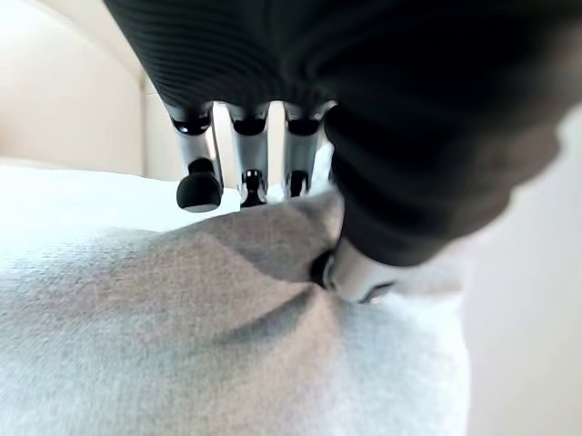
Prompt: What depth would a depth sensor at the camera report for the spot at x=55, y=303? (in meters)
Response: 0.092 meters

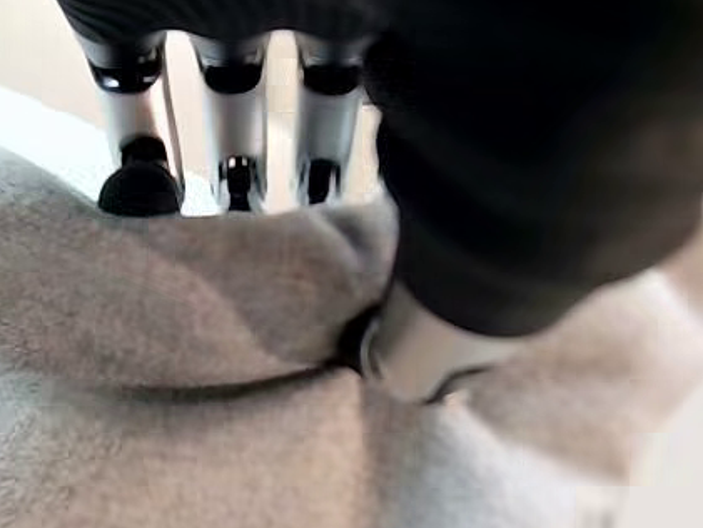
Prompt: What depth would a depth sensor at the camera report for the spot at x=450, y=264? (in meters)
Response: 0.070 meters

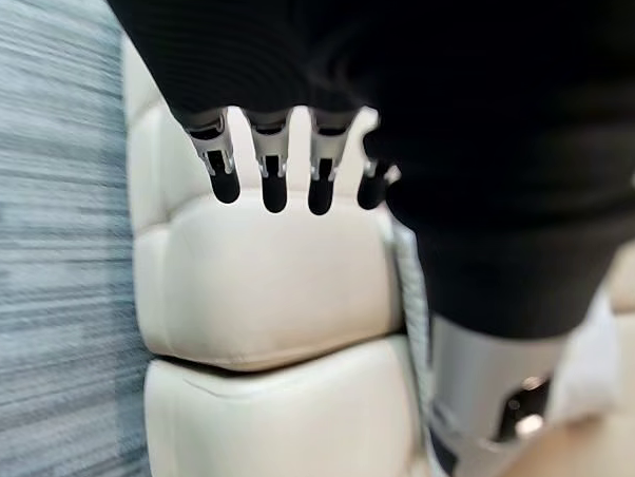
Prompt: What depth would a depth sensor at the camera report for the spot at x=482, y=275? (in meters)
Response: 0.054 meters

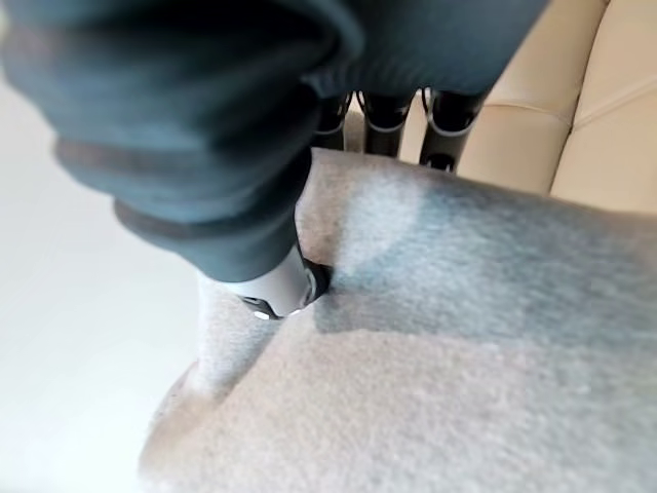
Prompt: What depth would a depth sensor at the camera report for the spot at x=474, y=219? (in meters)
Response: 0.111 meters

